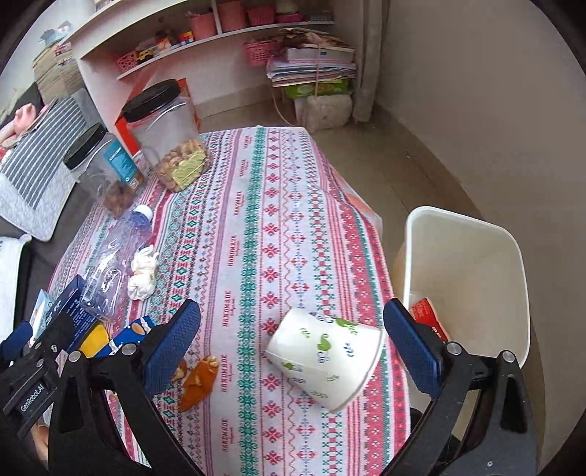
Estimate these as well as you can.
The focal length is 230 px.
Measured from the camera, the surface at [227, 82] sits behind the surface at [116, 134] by 30.0 cm.
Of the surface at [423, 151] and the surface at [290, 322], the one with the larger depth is the surface at [423, 151].
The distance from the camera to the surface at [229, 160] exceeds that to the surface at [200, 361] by 17.2 cm.
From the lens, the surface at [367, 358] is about 14.4 cm away.
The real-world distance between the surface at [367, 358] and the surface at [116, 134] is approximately 102.2 cm.
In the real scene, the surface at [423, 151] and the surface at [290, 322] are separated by 75.5 cm, point to point.
